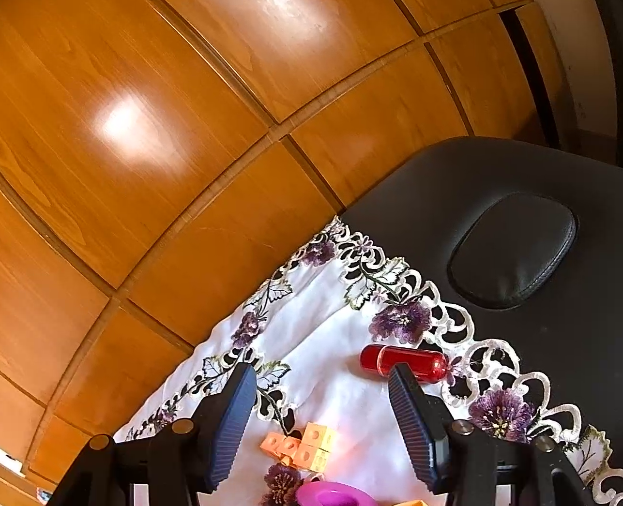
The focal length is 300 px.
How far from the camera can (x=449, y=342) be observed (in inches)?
8.34

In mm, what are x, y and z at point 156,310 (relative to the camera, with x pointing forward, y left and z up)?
(459, 270, -93)

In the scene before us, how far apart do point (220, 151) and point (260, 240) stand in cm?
16.1

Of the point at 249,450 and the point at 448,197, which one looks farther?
the point at 448,197

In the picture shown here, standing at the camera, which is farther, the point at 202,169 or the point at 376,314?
the point at 202,169

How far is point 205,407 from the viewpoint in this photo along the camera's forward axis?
78 mm

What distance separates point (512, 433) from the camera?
0.424 ft

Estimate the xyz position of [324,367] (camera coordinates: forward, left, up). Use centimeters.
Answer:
(27.1, -1.2, -11.0)

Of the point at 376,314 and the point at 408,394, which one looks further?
the point at 376,314

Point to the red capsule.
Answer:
(402, 355)

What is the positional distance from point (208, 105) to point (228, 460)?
0.454 m

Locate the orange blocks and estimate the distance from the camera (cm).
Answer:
[301, 447], 19.8 cm

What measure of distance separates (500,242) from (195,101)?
1.442 feet

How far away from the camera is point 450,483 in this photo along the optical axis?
0.052 meters

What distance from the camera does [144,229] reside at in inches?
16.35

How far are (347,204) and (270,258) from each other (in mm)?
166

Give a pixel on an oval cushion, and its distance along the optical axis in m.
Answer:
(514, 250), 0.232 m

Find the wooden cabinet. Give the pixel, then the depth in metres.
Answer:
(158, 144), 0.385 metres

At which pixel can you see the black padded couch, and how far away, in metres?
[570,290], 0.169 metres

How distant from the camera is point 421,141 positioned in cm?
54.5

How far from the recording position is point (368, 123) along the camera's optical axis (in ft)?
1.622

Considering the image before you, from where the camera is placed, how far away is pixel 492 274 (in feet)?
0.762
